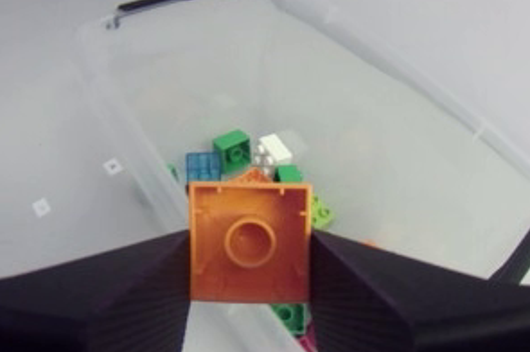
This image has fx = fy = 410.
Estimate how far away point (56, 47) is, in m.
0.526
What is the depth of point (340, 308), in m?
0.070
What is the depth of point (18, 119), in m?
0.425
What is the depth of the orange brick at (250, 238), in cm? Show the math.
Physical size ≈ 3.3 cm
Endpoints: (250, 178), (250, 302)
Size in the image = 302 - 178 = 124 px
Depth = focal length × physical size / size in the image = 410 × 3.3 / 124 = 10.9 cm
